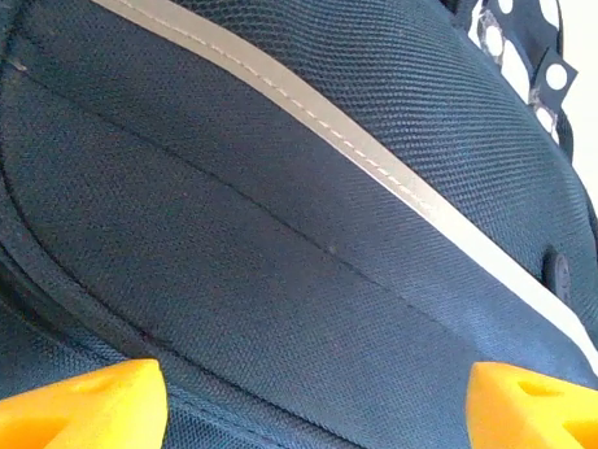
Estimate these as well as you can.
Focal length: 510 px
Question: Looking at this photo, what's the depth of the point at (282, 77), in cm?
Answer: The depth is 11.8 cm.

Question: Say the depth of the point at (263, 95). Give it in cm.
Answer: Depth: 11.6 cm.

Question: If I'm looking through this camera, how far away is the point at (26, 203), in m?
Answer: Its depth is about 0.095 m.

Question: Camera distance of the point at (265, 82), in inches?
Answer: Depth: 4.6 in.

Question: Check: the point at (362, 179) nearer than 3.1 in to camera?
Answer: no

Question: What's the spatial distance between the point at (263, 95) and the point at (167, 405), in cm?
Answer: My estimate is 6.8 cm.

